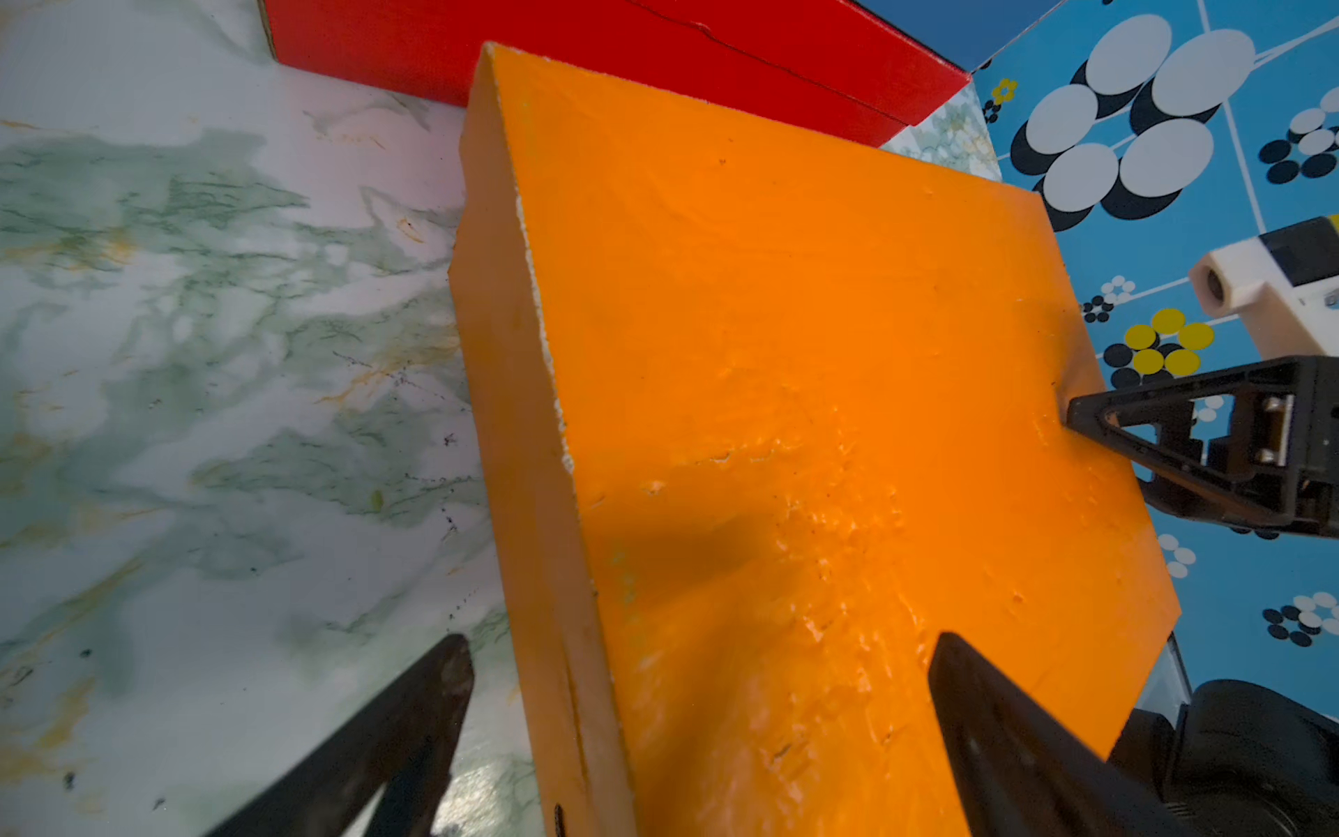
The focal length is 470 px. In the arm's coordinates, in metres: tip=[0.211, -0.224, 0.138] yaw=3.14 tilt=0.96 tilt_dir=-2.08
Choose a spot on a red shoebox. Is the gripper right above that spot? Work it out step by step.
Red shoebox: at (802, 62)
Where the gripper would land: (660, 649)
Gap right in the picture ≈ 0.088 m
Gap up in the picture ≈ 0.245 m
Picture right, in the arm's axes = (cos(yaw), sin(yaw)) = (cos(3.14), sin(3.14)) = (-1.000, 0.002)
Picture up, in the arm's axes = (-sin(yaw), cos(yaw)) = (-0.002, -1.000)
Move = gap right · picture right + gap up · picture up = 0.088 · (-1.000, 0.002) + 0.245 · (-0.002, -1.000) = (-0.088, -0.245) m
New position = tip + move = (0.211, -0.224) + (-0.088, -0.245) = (0.123, -0.469) m
Length of the move = √((-0.088)² + (-0.245)²) = 0.260 m
Lined up (within 0.02 m)? 0.260 ≥ 0.02, so no
